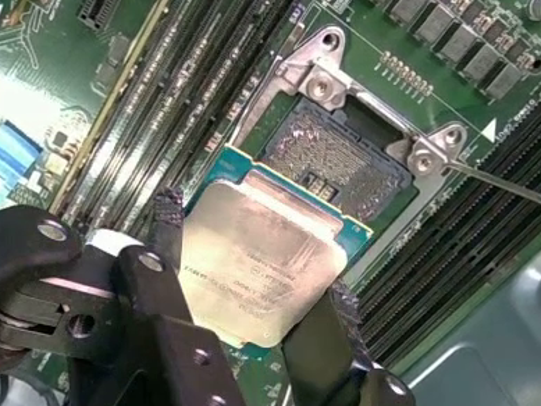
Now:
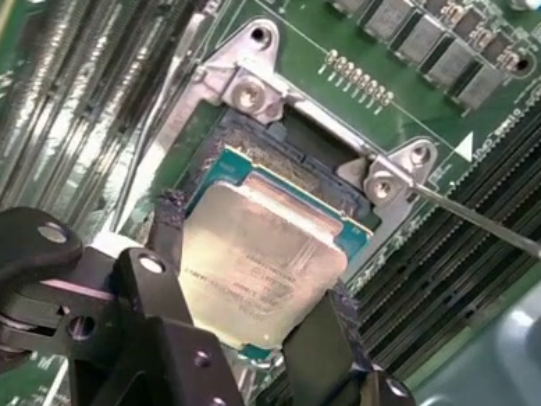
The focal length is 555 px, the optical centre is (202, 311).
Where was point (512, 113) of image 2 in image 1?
[528, 103]
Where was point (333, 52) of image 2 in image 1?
[386, 53]
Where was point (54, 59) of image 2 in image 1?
[165, 56]
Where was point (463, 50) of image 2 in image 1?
[491, 52]
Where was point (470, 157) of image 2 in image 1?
[493, 139]
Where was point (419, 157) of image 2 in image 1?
[452, 139]
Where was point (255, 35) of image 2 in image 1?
[326, 39]
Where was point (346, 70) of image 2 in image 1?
[397, 67]
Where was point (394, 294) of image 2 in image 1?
[427, 254]
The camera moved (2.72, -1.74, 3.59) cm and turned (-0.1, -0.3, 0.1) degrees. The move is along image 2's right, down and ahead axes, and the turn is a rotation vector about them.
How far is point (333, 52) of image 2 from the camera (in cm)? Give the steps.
Match in image 1: (386, 53)
Lens distortion: small
With the camera's turn undone = (386, 53) rotated by (0.1, 0.3, -0.1) degrees = (389, 51)
Disparity in x = 389 − 333 = 56 px
Pixels from centre = 389 − 202 = 187 px
Depth = (focal length × move right − pixels from centre × move ahead) ÷ disparity = (555 × 2.72 − 187 × 3.59) ÷ 56 = (1509.6 − 671.33) ÷ 56 = 838.27 ÷ 56 = 15.0 cm
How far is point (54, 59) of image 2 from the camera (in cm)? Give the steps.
Match in image 1: (165, 56)
Lens distortion: small
With the camera's turn undone = (165, 56) rotated by (0.1, 0.3, -0.1) degrees = (167, 55)
Disparity in x = 167 − 54 = 113 px
Pixels from centre = 167 − 202 = -35 px
Depth = (focal length × move right − pixels from centre × move ahead) ÷ disparity = (555 × 2.72 − (-35) × 3.59) ÷ 113 = (1509.6 − (-125.65)) ÷ 113 = 1635.25 ÷ 113 = 14.5 cm
